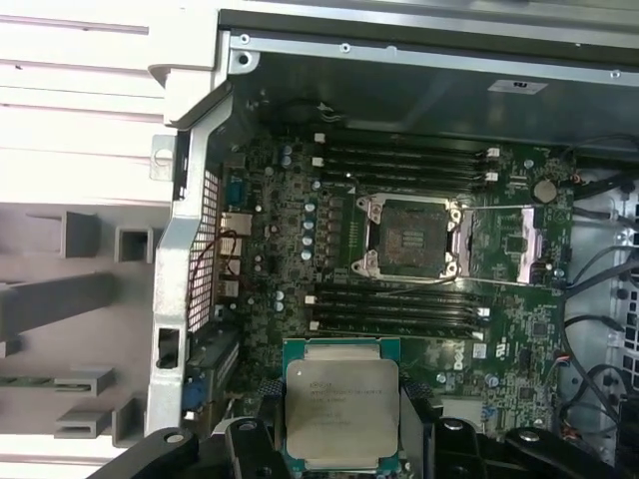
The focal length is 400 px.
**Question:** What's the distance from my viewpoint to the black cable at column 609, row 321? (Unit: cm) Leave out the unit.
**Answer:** 35.8

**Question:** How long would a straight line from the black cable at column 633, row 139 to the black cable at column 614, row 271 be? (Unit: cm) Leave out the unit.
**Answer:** 10.8

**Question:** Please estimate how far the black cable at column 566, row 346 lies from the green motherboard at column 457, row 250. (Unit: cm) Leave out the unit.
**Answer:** 12.9

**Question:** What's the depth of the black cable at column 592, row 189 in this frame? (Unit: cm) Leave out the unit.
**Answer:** 36.2

